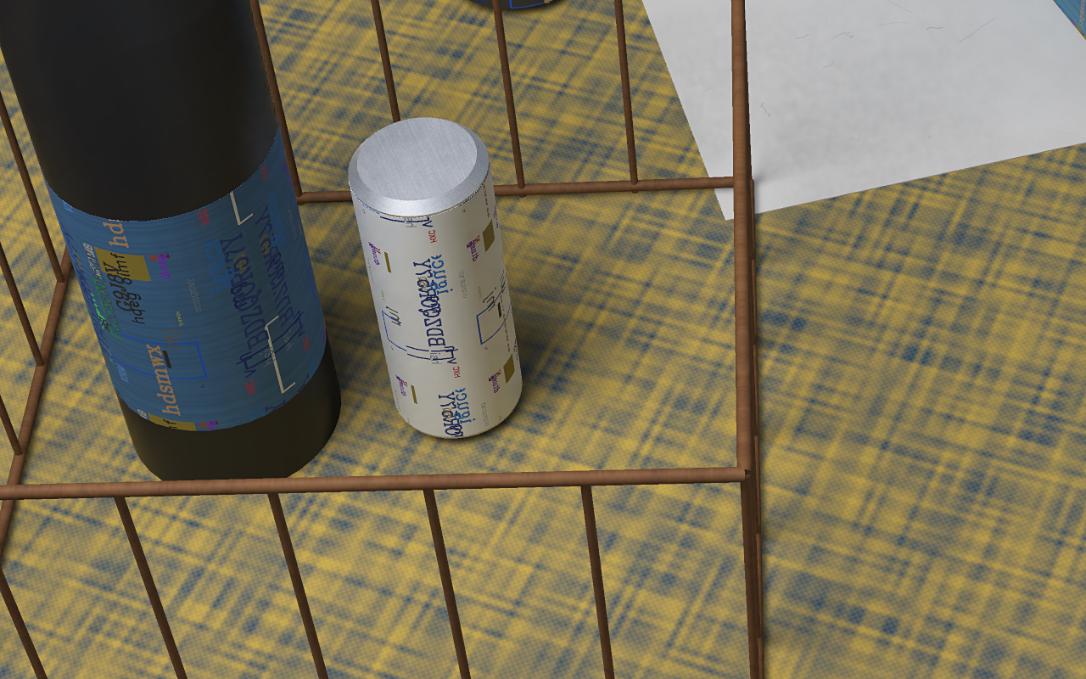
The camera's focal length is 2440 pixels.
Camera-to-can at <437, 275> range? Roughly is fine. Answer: 0.92 m.
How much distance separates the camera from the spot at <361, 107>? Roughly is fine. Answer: 1.13 m.
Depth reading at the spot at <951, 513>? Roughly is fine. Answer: 0.94 m.
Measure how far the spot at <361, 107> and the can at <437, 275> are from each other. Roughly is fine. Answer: 0.24 m.
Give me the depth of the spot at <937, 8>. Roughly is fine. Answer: 1.14 m.
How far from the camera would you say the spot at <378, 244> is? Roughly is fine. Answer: 0.91 m.
